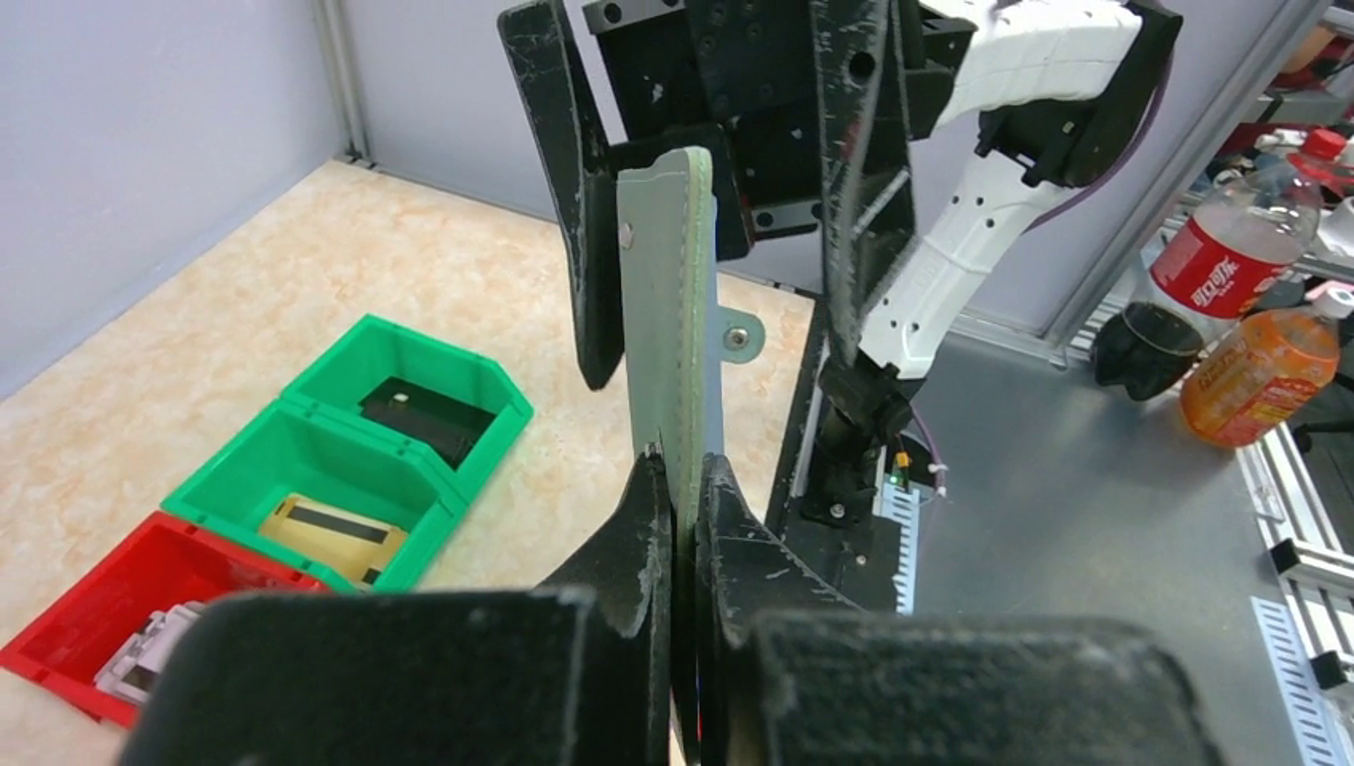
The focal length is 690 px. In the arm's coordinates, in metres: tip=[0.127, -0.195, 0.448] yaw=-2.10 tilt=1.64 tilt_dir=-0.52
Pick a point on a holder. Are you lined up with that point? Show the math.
Holder: at (684, 288)
Where the gripper would land, going straight down: (688, 472)
Offset right in the image: about -0.005 m
Offset up in the image: about -0.003 m
Image right, in the arm's axes = (cos(yaw), sin(yaw)) = (cos(-2.10), sin(-2.10)) = (-0.505, -0.863)
Image up, in the arm's axes = (-sin(yaw), cos(yaw)) = (0.863, -0.505)
Move = offset right * image right + offset up * image up = -0.005 * (-0.505, -0.863) + (-0.003) * (0.863, -0.505) = (0.000, 0.006) m
Target = tip + move = (0.127, -0.195) + (0.000, 0.006) = (0.127, -0.189) m
Length of the move = sqrt(0.000^2 + 0.006^2) = 0.006 m
Lined up (within 0.02 m)? 0.006 < 0.02, so yes
